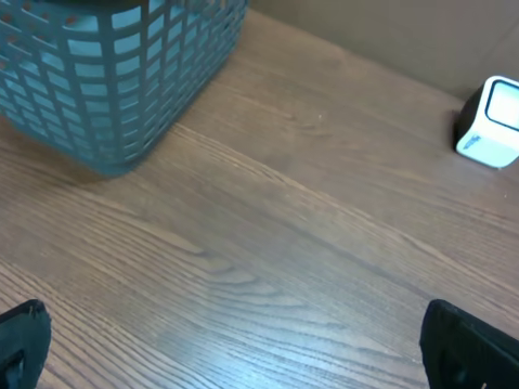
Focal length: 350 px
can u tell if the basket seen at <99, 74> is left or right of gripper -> left
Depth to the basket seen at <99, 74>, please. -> 29.3cm
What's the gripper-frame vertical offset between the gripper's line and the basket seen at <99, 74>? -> up by 3.4cm
